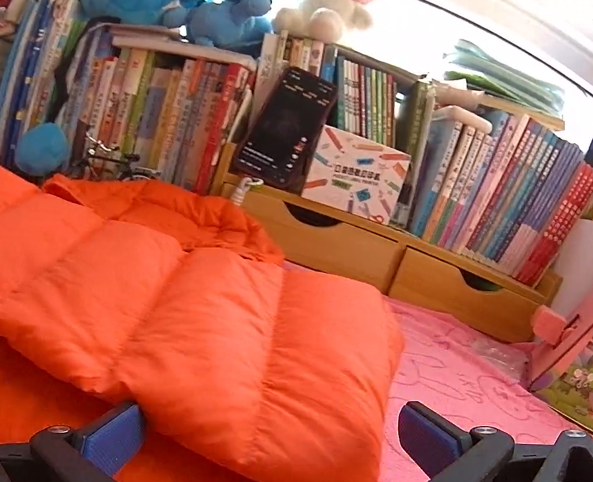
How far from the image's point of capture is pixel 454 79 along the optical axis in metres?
0.554

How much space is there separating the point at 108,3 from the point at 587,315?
738 mm

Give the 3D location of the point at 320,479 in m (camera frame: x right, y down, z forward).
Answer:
(0.009, 0.078, 0.122)

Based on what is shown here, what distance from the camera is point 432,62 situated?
0.619 m

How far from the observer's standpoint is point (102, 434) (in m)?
0.090

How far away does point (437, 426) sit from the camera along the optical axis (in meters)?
0.103

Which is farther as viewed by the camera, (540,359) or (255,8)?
(255,8)

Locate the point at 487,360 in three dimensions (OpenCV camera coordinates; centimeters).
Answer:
(22.5, 13.2, 43.7)

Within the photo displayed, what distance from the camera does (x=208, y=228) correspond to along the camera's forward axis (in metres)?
0.462

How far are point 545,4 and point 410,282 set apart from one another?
2.000ft

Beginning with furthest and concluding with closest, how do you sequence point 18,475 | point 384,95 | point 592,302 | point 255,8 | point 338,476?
point 384,95, point 255,8, point 592,302, point 338,476, point 18,475

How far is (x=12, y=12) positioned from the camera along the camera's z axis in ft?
1.448

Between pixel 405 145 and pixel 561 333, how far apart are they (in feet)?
1.075

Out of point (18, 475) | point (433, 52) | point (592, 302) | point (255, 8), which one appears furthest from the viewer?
point (433, 52)

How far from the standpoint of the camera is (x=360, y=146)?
50.5cm

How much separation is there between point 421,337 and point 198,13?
0.513 meters

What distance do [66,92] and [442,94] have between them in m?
0.517

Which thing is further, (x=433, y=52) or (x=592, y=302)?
(x=433, y=52)

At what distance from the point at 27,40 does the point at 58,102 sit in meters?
0.122

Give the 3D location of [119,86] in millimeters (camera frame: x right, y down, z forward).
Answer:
(-244, -229, 526)

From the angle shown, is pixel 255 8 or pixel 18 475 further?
pixel 255 8

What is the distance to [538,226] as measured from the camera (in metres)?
0.552

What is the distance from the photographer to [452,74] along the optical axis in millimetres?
552
